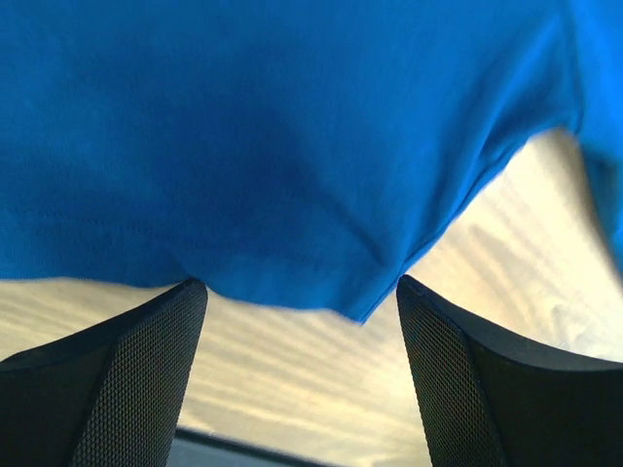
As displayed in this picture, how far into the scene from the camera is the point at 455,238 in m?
0.17

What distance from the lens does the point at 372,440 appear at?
26.4 cm

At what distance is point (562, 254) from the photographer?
0.19m

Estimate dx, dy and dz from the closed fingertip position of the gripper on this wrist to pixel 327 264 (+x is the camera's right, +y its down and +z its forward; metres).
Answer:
(0.012, -0.008, 0.009)

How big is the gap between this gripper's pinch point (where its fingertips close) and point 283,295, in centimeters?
1.6

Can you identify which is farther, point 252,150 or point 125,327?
point 252,150

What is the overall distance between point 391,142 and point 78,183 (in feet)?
0.34

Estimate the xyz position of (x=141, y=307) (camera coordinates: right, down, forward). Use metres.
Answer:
(-0.051, 0.021, 0.112)

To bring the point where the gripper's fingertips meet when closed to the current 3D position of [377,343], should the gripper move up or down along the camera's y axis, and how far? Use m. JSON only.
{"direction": "down", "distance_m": 0.037}

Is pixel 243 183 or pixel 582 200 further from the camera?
pixel 582 200

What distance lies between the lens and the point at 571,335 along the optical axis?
243 mm

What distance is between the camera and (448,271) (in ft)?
0.59

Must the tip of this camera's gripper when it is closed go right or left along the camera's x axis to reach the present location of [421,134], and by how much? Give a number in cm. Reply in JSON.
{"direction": "right", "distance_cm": 4.4}

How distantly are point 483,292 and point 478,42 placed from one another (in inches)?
4.87

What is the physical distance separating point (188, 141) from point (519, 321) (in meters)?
0.20

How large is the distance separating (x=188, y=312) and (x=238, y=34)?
0.294ft

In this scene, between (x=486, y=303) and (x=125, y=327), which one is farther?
(x=486, y=303)

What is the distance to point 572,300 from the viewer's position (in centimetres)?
22.0

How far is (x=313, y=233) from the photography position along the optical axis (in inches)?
5.80

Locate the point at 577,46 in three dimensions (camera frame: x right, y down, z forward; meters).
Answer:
(0.088, -0.064, 0.125)

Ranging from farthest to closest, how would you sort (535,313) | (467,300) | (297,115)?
(535,313) > (467,300) > (297,115)

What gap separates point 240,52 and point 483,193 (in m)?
0.11

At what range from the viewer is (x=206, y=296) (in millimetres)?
155

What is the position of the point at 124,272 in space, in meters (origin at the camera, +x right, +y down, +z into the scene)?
(-0.070, 0.013, 0.139)

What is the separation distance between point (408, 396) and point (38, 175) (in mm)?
225

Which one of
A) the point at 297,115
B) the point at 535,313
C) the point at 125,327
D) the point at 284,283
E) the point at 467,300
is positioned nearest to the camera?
the point at 125,327

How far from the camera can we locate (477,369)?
0.08 m
